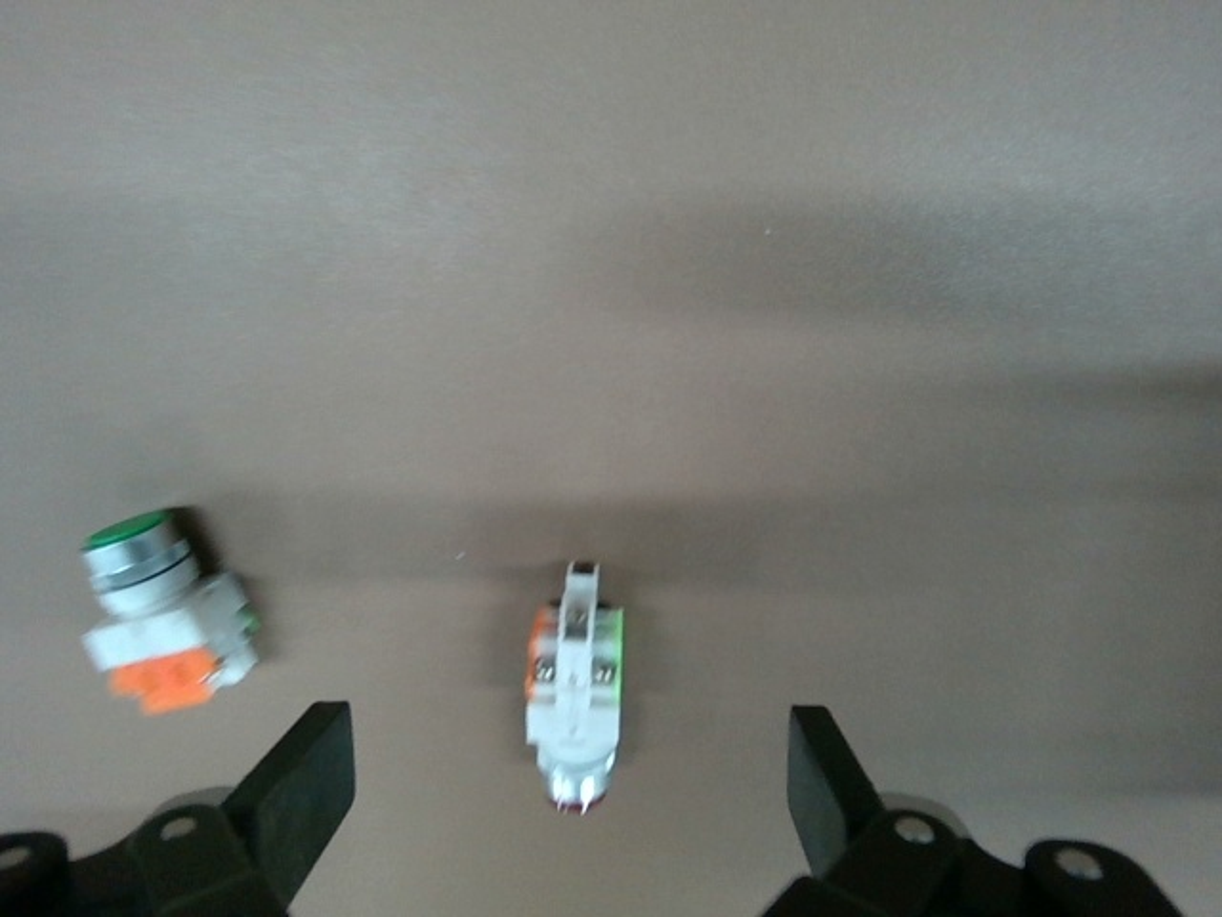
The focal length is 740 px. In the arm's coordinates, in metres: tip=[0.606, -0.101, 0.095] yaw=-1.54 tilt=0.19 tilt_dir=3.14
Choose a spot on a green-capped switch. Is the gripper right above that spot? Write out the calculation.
Green-capped switch: pixel (163, 618)
Where the gripper would land: (587, 583)
Gap right in the picture ~ -0.137 m
Gap up in the picture ~ -0.005 m
Picture right, in the arm's axes = (cos(yaw), sin(yaw)) = (cos(-1.54), sin(-1.54)) = (0.031, -1.000)
Picture up, in the arm's axes = (-sin(yaw), cos(yaw)) = (1.000, 0.031)
Move = gap right * picture right + gap up * picture up = -0.137 * (0.031, -1.000) + (-0.005) * (1.000, 0.031) = (-0.009, 0.137) m
New position = tip + move = (0.606, -0.101) + (-0.009, 0.137) = (0.597, 0.036) m
Length of the move = sqrt((-0.009)**2 + 0.137**2) = 0.137 m
Lined up (within 0.02 m)? 0.137 >= 0.02, so no
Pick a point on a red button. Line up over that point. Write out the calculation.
Red button: pixel (573, 686)
Where the gripper would land: (587, 583)
Gap right in the picture ~ -0.005 m
Gap up in the picture ~ -0.027 m
Picture right, in the arm's axes = (cos(yaw), sin(yaw)) = (cos(-1.54), sin(-1.54)) = (0.031, -1.000)
Picture up, in the arm's axes = (-sin(yaw), cos(yaw)) = (1.000, 0.031)
Move = gap right * picture right + gap up * picture up = -0.005 * (0.031, -1.000) + (-0.027) * (1.000, 0.031) = (-0.027, 0.004) m
New position = tip + move = (0.606, -0.101) + (-0.027, 0.004) = (0.579, -0.097) m
Length of the move = sqrt((-0.027)**2 + 0.004**2) = 0.027 m
Already lined up (within 0.02 m)? 0.027 >= 0.02, so no
